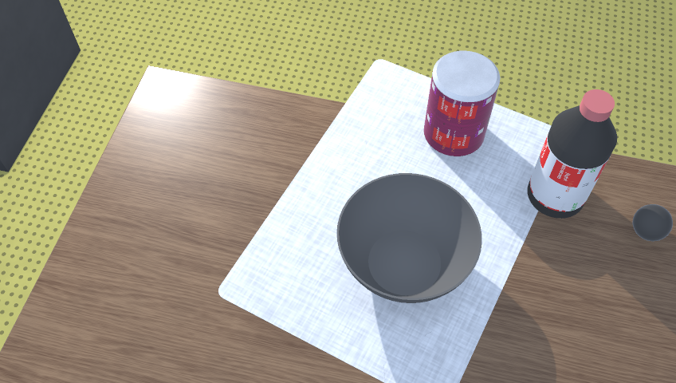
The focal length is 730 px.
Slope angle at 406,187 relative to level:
69 degrees
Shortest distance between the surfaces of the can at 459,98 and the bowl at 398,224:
79 mm
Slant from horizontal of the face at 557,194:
90 degrees
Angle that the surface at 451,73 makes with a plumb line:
90 degrees
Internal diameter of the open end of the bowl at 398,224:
142 mm
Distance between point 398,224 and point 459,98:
153 mm
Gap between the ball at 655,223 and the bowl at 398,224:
187 mm
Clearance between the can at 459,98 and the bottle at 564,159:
71 mm
